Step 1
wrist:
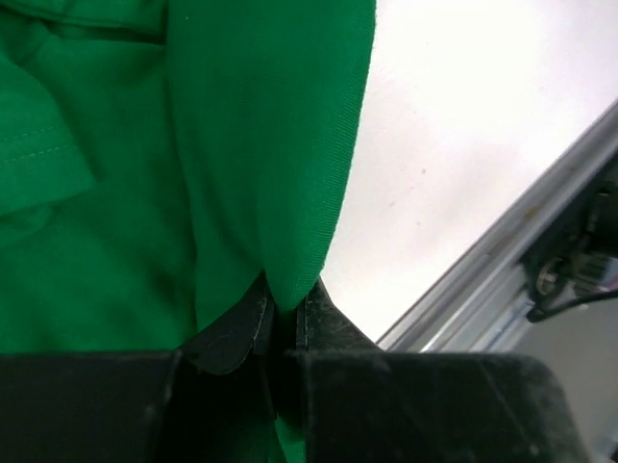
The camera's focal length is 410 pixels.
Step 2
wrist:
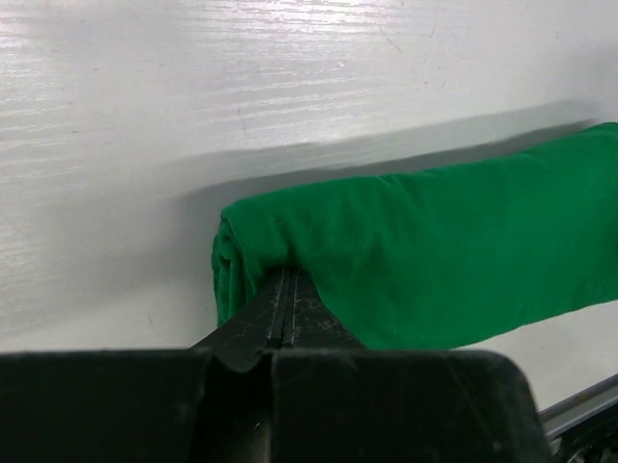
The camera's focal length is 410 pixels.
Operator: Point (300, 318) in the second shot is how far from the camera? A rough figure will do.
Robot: 10 centimetres
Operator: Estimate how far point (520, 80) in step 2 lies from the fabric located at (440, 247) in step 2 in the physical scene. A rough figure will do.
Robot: 10 centimetres
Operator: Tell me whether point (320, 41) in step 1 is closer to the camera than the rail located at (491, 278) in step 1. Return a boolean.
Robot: true
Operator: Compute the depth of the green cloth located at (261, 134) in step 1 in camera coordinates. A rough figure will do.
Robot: 11 centimetres
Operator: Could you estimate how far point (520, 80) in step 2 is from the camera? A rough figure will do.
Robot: 19 centimetres
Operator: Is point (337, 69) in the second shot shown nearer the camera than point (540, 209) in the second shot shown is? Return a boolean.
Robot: true
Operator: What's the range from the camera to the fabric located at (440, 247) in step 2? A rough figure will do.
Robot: 16 centimetres
